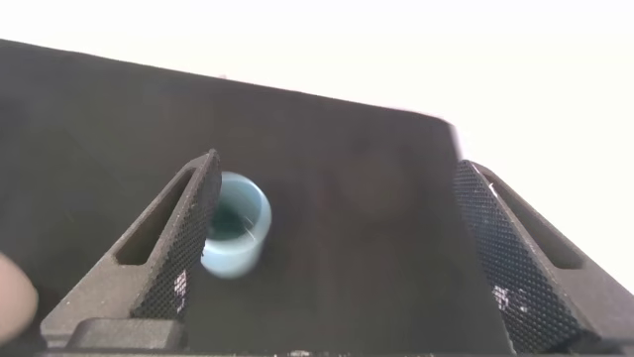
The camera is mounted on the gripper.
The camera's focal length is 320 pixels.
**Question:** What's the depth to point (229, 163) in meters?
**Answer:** I'd say 0.441 m.

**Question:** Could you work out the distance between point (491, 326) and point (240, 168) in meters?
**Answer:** Around 0.379 m.

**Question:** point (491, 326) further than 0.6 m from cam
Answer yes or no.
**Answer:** No.

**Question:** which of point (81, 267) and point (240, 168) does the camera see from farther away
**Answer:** Point (240, 168), I'd say.

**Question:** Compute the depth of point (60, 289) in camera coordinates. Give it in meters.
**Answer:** I'd say 0.310 m.

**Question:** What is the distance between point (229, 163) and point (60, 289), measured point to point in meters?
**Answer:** roughly 0.226 m

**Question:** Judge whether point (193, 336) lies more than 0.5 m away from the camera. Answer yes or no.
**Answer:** No.

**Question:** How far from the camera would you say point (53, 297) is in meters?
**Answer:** About 0.305 m.

